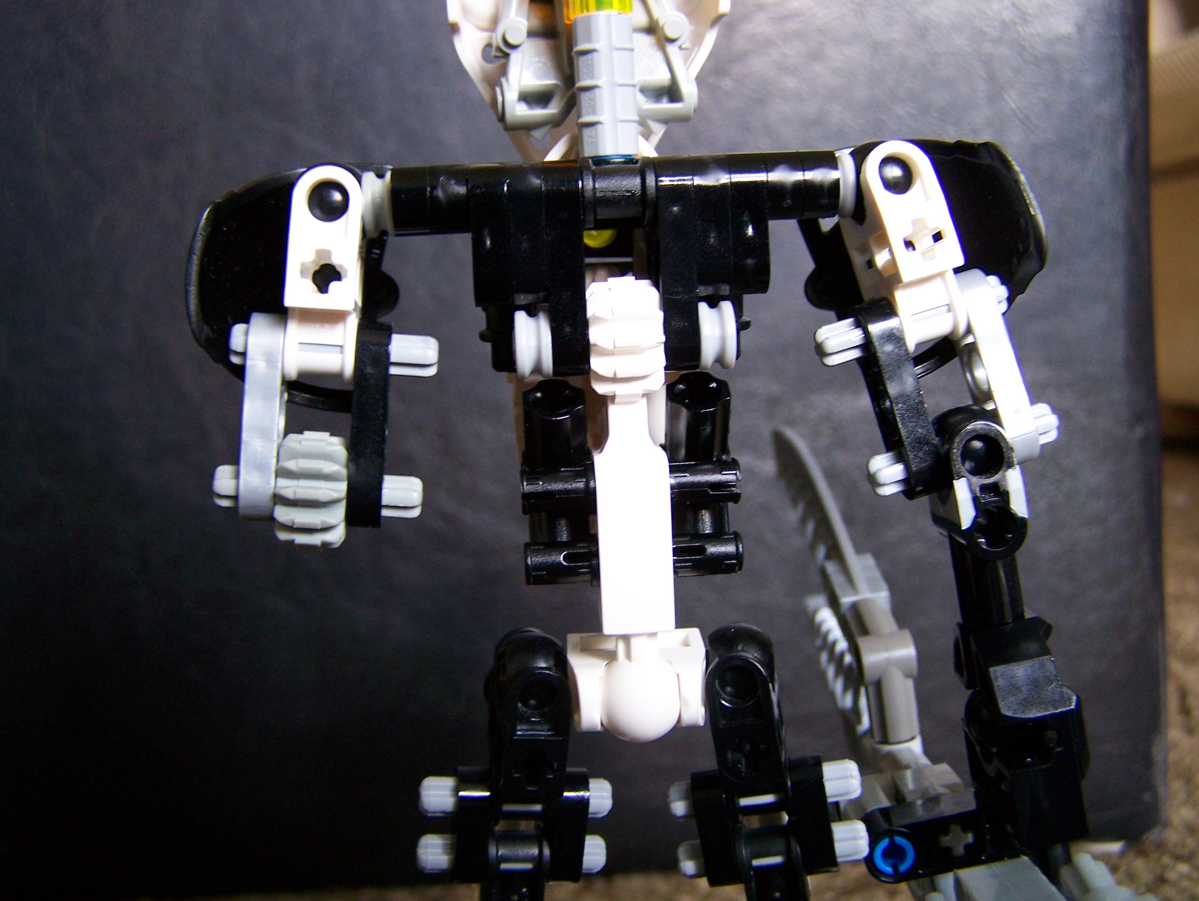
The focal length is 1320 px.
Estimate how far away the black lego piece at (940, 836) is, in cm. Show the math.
Opposite edges: (873, 875), (1014, 844)
Actual size ~ 1.9 cm
Apparent size = sqrt((1014 - 873)**2 + (875 - 844)**2) = 144 px
Distance = focal length * actual size / apparent size = 1320 * 1.9 / 144 = 17.4 cm
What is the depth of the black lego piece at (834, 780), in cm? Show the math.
Opposite edges: (668, 803), (860, 778)
Actual size ~ 2.4 cm
Apparent size = sqrt((860 - 668)**2 + (803 - 778)**2) = 194 px
Distance = focal length * actual size / apparent size = 1320 * 2.4 / 194 = 16.3 cm
